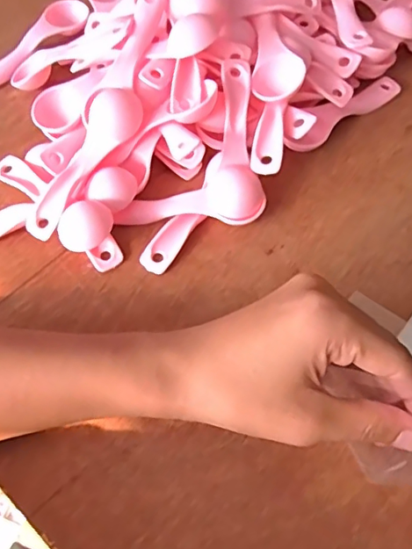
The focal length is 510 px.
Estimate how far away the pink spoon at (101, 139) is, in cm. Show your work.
Edges: (138, 97), (26, 229)
True size across the view ~ 11.7 cm
Size in the image = sqrt((138 - 26)**2 + (229 - 97)**2) = 173 px
Distance = focal length * true size / size in the image = 510 * 11.7 / 173 = 34.5 cm
